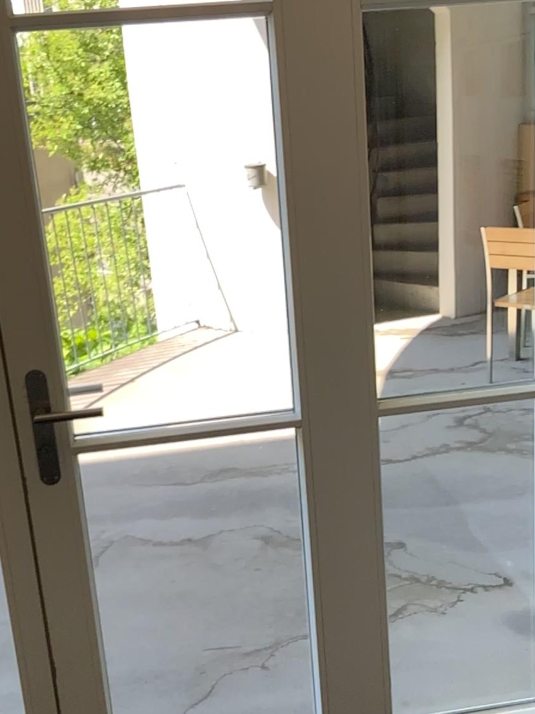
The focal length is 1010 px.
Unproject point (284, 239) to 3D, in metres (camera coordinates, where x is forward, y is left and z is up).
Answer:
(1.97, -0.03, 0.23)

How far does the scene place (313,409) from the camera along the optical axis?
6.69 feet

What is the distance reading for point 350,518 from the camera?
2.10 m

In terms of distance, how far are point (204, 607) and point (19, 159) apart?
5.71 ft

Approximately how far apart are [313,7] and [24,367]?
0.85m

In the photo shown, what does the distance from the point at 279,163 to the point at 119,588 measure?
188 cm

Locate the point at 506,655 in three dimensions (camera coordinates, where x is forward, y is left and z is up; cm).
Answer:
(277, -67, -83)

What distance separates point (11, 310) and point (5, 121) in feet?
1.12

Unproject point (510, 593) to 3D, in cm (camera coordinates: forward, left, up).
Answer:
(313, -77, -74)

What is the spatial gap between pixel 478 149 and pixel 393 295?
1.17 m

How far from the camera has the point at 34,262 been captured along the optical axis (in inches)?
75.9

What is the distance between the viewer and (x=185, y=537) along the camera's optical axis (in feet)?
12.2

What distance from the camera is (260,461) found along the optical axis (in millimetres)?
4414

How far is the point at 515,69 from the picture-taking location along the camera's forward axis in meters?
2.90

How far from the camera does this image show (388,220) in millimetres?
4081

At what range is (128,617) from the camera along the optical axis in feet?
10.3

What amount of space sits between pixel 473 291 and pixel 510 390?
1.82 feet

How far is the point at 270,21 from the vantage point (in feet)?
6.20
